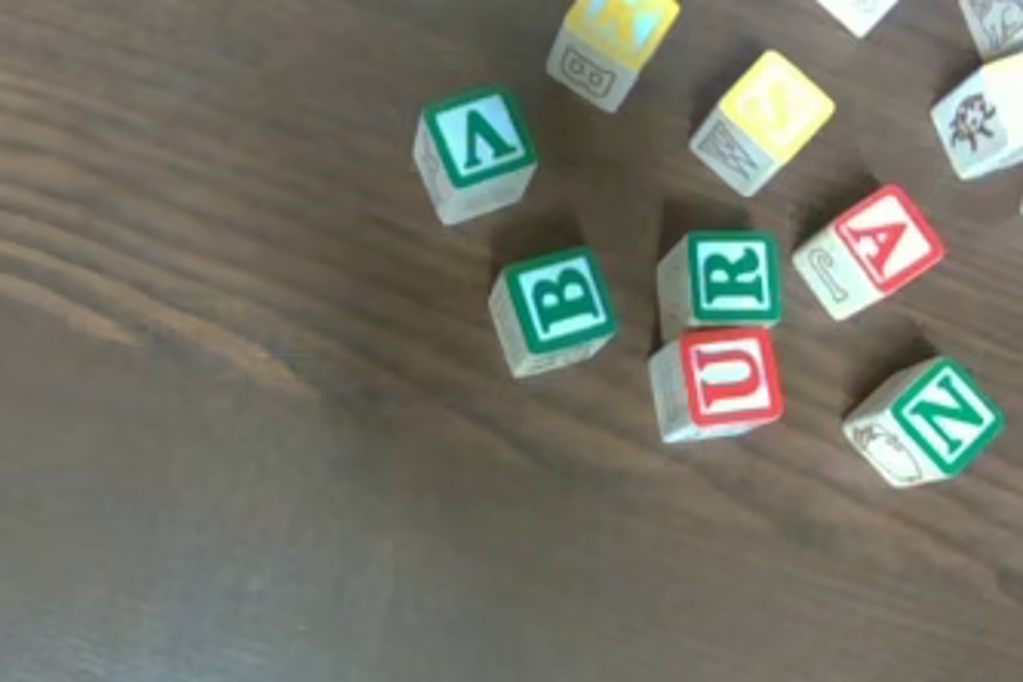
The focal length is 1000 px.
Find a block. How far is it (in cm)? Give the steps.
Pixel: (622, 19)
Edges: (569, 10), (647, 60)
Size in pixels = √((647 − 569)² + (60 − 10)²) = 93 px
Real size ≈ 3.0 cm
Depth = focal length × real size / size in pixels = 1000 × 3.0 / 93 = 32.3 cm
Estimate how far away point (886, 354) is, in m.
0.35
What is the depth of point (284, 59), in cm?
35.0
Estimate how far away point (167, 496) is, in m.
0.32
